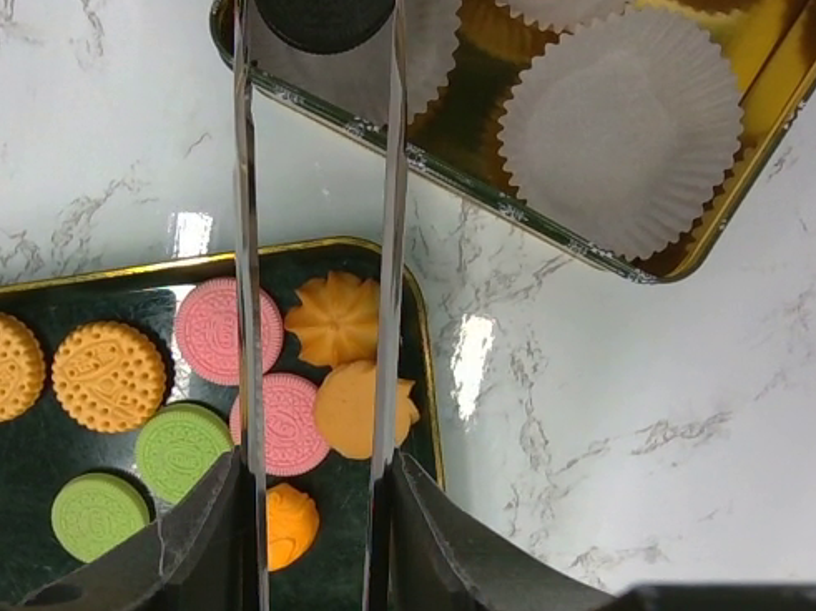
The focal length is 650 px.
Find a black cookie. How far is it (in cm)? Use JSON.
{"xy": [326, 10], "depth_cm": 19.2}
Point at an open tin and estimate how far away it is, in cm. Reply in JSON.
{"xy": [728, 171], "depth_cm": 21.0}
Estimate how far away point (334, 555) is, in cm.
29.1
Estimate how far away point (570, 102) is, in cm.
22.6
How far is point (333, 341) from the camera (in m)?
0.254
